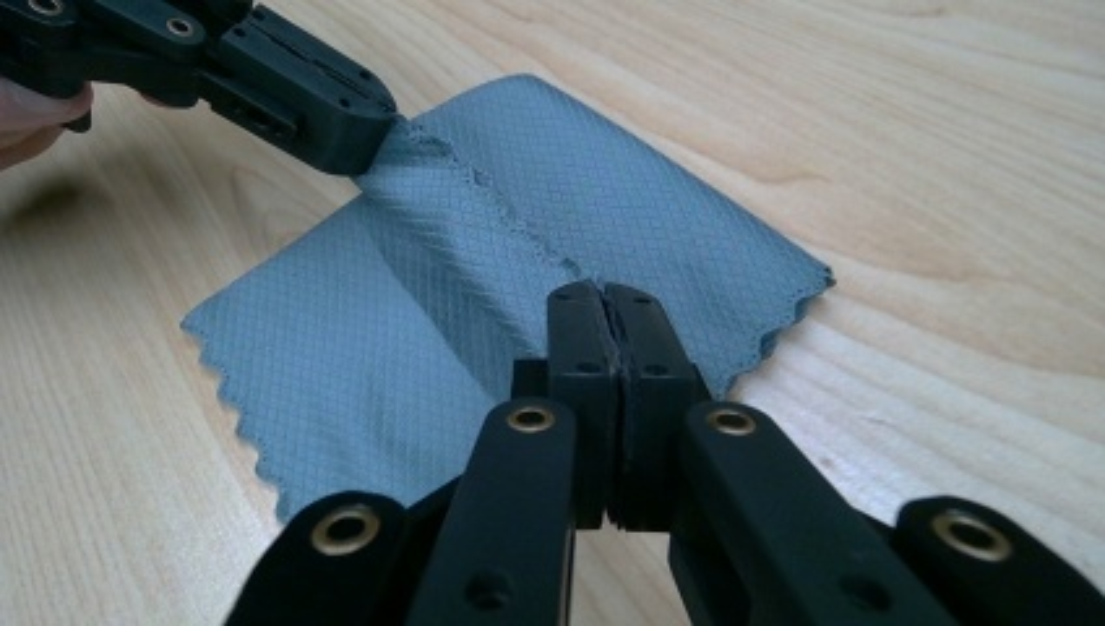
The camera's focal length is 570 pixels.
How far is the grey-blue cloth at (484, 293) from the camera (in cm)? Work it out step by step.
Physical size ~ 14.1 cm
Endpoints: (236, 408), (709, 189)
Size in the image = sqrt((709 - 236)**2 + (408 - 189)**2) = 521 px
Depth = focal length * physical size / size in the image = 570 * 14.1 / 521 = 15.4 cm
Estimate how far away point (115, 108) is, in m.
0.238
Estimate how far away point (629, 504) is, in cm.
7.8
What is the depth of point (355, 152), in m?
0.149
